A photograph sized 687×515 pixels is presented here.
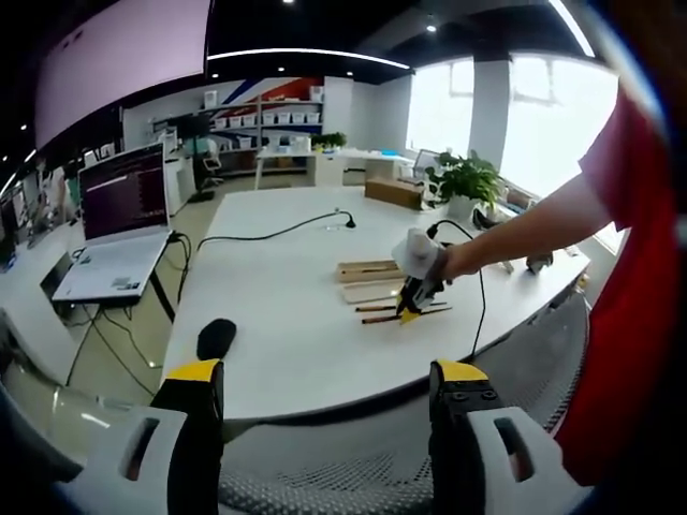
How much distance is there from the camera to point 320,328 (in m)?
0.43

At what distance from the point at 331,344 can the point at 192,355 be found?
26.7 centimetres

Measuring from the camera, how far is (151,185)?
422mm

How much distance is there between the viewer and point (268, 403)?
0.29 metres

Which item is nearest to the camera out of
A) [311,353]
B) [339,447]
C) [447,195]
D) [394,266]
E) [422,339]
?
[339,447]

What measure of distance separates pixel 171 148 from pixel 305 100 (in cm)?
341.8

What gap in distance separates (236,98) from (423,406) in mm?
6594

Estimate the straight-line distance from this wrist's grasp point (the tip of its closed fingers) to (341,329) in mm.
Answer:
319

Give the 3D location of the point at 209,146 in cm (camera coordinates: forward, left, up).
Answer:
(351.6, 246.7, 219.7)

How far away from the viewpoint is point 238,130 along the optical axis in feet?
15.06

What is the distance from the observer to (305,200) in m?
1.09

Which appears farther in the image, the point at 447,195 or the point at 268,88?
the point at 268,88

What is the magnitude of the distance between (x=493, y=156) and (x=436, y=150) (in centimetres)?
135.0

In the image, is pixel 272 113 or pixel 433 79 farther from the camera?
pixel 272 113

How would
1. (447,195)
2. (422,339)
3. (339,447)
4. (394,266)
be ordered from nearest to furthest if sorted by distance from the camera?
(339,447) < (422,339) < (394,266) < (447,195)

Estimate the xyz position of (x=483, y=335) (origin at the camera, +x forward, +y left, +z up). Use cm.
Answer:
(41.6, -33.3, -17.2)

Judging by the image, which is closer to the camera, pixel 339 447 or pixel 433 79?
pixel 339 447

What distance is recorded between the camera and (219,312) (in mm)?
438

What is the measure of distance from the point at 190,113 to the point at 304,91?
3.11 metres

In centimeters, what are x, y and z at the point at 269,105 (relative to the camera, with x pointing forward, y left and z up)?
(450.9, 165.5, 380.6)

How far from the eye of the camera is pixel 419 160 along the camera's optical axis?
2947 millimetres

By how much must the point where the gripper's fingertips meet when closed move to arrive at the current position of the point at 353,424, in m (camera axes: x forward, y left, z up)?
(0.152, -0.028, -0.198)

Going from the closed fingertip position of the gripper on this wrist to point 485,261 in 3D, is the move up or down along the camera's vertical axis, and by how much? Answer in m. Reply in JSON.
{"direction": "up", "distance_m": 0.048}

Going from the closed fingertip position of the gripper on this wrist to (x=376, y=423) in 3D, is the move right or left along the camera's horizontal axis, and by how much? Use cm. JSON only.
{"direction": "right", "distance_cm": 6.3}

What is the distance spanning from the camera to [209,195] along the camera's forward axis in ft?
12.08

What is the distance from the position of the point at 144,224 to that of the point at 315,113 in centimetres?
557.1

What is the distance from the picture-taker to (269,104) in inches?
177.06
